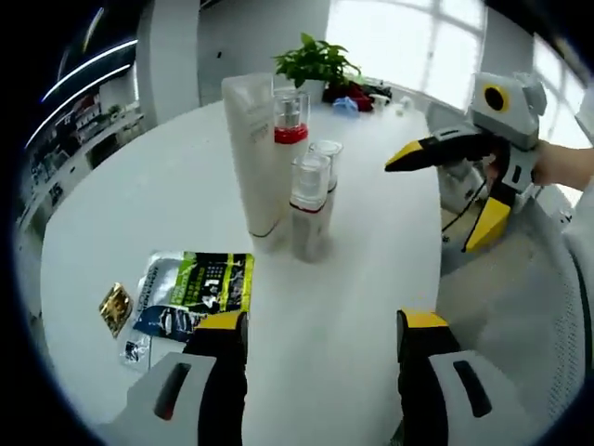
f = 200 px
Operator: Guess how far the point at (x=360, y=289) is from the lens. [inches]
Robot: 8.2
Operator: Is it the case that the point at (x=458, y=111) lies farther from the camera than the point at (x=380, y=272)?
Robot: yep
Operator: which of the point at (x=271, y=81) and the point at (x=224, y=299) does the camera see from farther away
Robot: point at (x=224, y=299)
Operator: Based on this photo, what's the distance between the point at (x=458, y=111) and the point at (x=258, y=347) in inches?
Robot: 96.9
